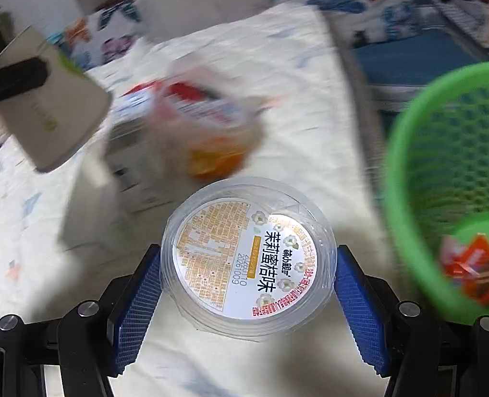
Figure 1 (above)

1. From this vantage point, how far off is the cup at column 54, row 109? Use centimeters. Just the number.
14.7
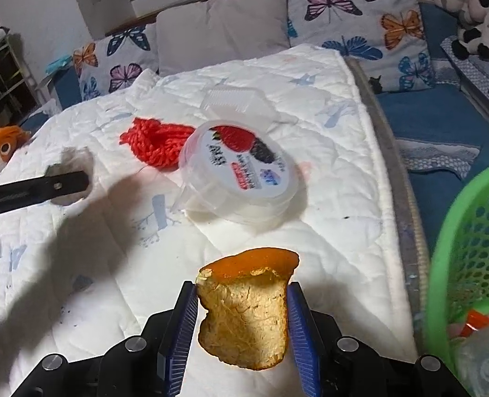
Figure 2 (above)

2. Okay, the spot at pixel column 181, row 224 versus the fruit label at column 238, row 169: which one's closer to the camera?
fruit label at column 238, row 169
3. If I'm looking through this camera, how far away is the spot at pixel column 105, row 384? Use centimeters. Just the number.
5.3
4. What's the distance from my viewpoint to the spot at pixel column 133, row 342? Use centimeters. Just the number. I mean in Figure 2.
7.2
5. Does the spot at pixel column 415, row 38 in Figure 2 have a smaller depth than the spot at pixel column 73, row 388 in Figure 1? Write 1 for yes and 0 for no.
0
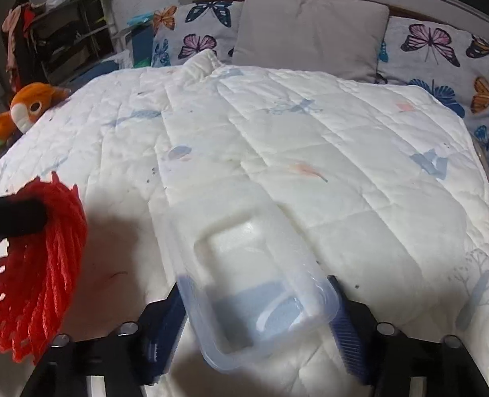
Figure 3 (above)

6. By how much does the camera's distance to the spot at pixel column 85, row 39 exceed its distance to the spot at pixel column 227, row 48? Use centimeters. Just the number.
36.6
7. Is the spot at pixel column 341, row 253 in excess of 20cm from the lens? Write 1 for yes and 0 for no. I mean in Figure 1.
0
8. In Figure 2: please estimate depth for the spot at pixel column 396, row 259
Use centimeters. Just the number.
16.8
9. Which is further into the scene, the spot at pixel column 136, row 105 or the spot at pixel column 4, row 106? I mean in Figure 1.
spot at pixel column 136, row 105
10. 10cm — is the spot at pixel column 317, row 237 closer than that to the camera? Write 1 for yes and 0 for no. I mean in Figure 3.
0
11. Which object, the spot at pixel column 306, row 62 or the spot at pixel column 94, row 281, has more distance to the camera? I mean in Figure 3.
spot at pixel column 306, row 62
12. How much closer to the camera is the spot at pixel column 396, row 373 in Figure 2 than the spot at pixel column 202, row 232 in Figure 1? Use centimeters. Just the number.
5.5
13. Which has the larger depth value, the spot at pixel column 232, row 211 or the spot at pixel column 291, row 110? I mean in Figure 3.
spot at pixel column 291, row 110
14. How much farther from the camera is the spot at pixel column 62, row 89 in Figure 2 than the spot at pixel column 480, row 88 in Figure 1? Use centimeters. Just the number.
118.2
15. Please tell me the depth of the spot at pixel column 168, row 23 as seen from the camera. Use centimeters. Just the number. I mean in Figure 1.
108.4
